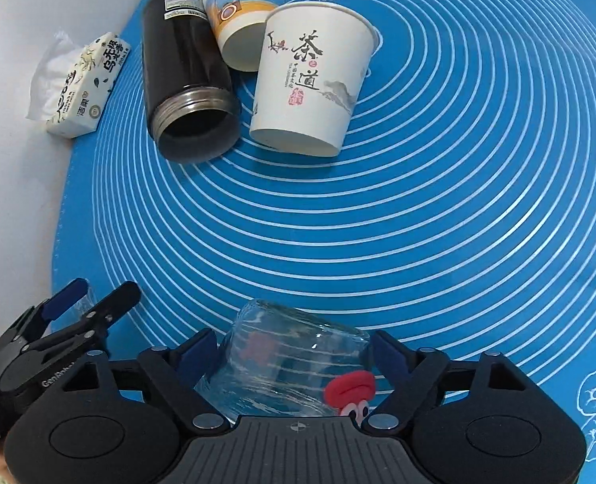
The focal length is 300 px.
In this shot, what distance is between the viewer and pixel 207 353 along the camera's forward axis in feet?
0.374

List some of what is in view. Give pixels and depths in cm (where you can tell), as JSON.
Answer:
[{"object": "glass cup", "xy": [294, 369]}, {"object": "white paper cup", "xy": [310, 86], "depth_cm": 12.9}, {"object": "blue mat", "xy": [457, 209], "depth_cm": 14.7}, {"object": "tissue pack", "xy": [84, 86], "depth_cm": 24.9}, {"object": "black flask", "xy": [187, 79], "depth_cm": 15.3}]

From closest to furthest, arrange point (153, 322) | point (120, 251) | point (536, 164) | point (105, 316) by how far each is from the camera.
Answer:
point (536, 164), point (105, 316), point (153, 322), point (120, 251)

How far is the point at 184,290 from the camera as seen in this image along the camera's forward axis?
20.5cm

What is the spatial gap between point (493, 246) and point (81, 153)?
435 mm

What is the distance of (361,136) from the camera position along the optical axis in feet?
0.562

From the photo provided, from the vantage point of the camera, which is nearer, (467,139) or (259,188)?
(467,139)

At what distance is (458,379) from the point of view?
0.253 ft

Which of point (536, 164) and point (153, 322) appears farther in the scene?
point (153, 322)

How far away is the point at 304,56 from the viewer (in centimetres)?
12.6

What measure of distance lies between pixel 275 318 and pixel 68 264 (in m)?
0.314

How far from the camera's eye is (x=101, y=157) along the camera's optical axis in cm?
27.3

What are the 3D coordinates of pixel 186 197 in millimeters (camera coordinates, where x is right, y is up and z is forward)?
(-85, 35, 214)

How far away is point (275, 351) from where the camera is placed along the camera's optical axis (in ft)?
0.362

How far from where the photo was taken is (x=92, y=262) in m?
0.256

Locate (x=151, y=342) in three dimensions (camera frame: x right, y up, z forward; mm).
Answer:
(-122, -81, 214)

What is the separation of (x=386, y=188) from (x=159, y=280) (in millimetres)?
178
